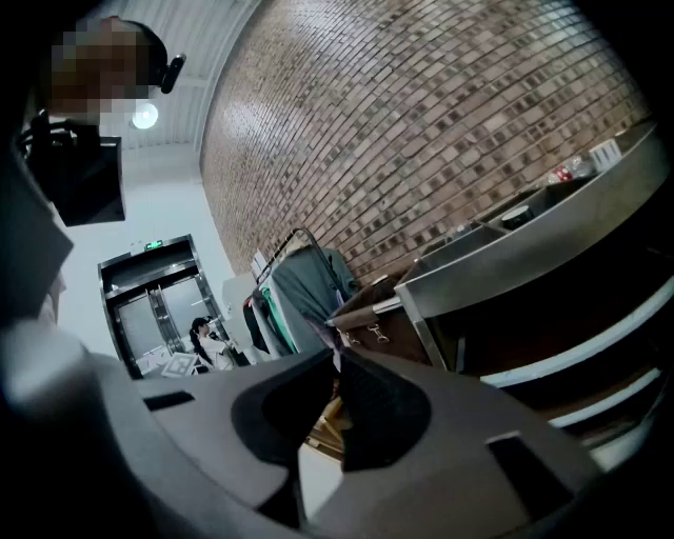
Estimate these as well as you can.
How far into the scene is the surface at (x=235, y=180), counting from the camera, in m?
1.693 m
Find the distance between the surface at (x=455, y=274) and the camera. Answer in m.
0.214 m
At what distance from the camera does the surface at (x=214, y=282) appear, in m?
2.564 m
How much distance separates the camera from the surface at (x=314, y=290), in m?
0.808 m
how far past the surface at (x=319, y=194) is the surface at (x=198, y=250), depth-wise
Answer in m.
1.571 m
